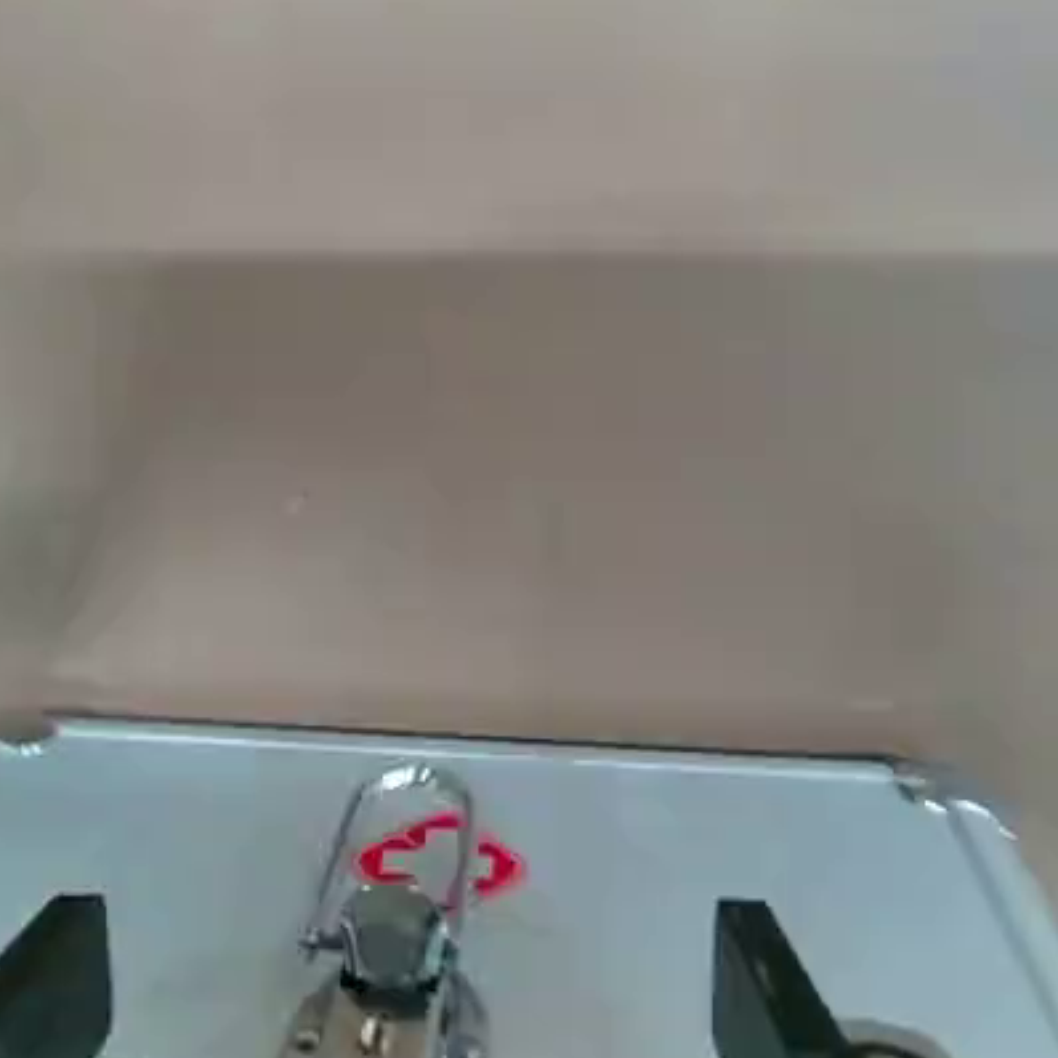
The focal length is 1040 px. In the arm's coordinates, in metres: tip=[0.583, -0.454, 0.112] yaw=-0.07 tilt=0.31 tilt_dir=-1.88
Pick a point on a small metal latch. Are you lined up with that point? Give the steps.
Small metal latch: pixel (381, 1056)
Where the gripper would land: (481, 589)
Offset right in the image ~ -0.008 m
Offset up in the image ~ -0.036 m
Image right, in the arm's axes = (cos(yaw), sin(yaw)) = (cos(-0.07), sin(-0.07)) = (0.998, -0.070)
Image up, in the arm's axes = (-sin(yaw), cos(yaw)) = (0.070, 0.998)
Move = offset right * image right + offset up * image up = -0.008 * (0.998, -0.070) + (-0.036) * (0.070, 0.998) = (-0.011, -0.035) m
New position = tip + move = (0.583, -0.454) + (-0.011, -0.035) = (0.572, -0.489) m
Length of the move = sqrt((-0.011)**2 + (-0.035)**2) = 0.037 m
Lined up (within 0.02 m)? 0.037 >= 0.02, so no
